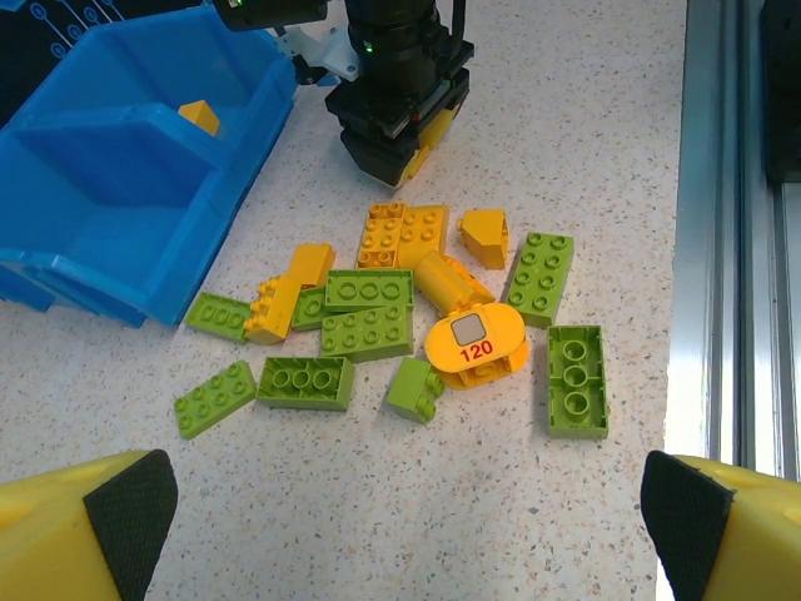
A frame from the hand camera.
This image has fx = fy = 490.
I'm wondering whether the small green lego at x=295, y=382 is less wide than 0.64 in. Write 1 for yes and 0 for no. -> 0
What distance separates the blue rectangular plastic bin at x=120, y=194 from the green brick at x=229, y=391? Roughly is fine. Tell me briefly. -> roughly 11 in
